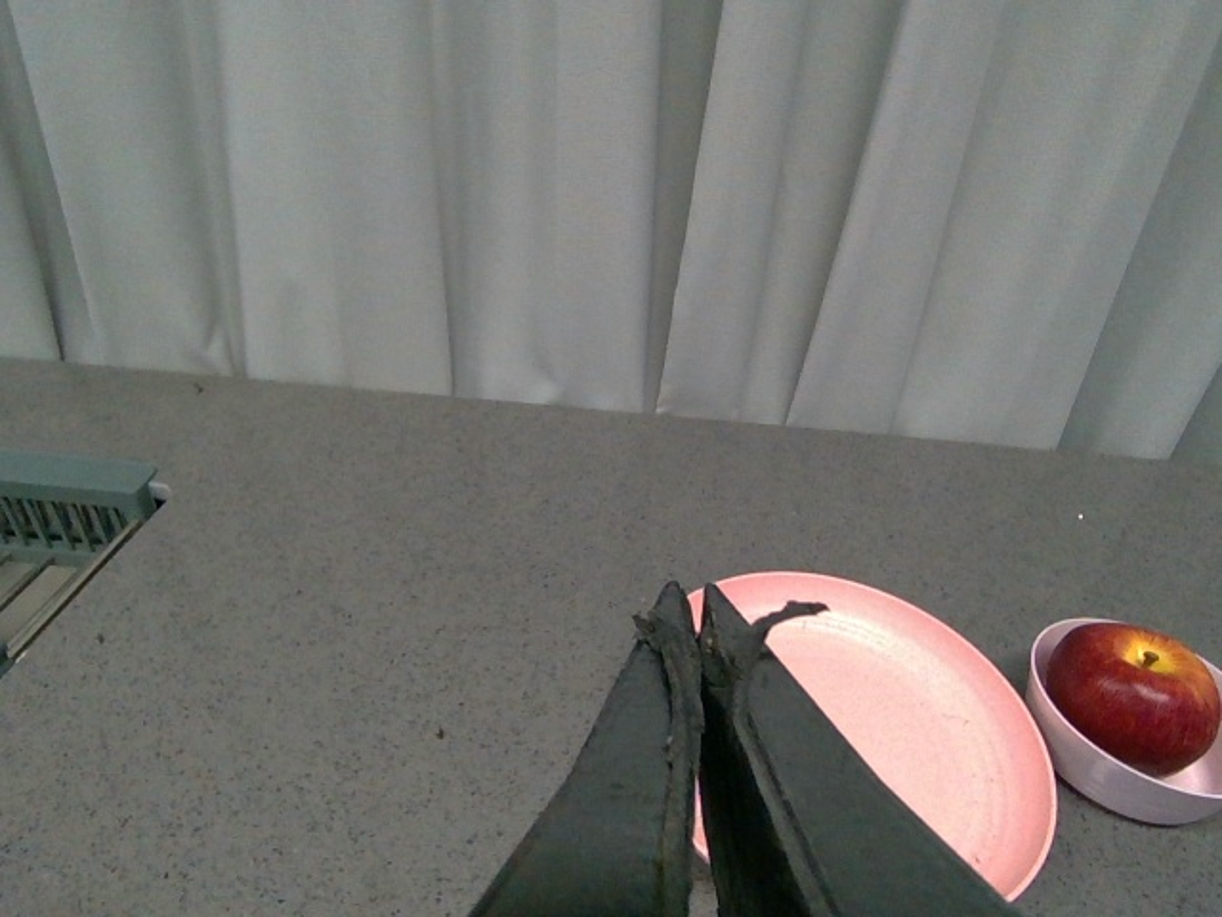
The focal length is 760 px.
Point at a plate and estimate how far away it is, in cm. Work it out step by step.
Location: (919, 719)
Endpoints: (787, 572), (1053, 838)
Size in the image = √((1053 − 787)² + (838 − 572)²) = 376 px
Real size ≈ 20.3 cm
Depth = focal length × real size ÷ size in the image = 760 × 20.3 ÷ 376 = 41.0 cm
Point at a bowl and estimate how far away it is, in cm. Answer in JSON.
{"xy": [1106, 774], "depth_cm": 39.0}
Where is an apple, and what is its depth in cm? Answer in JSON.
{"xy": [1133, 696], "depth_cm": 39.0}
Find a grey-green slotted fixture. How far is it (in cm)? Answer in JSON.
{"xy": [67, 514], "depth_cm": 59.0}
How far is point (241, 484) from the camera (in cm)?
59.9
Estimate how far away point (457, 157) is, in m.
0.632
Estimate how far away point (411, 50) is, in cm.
58.2
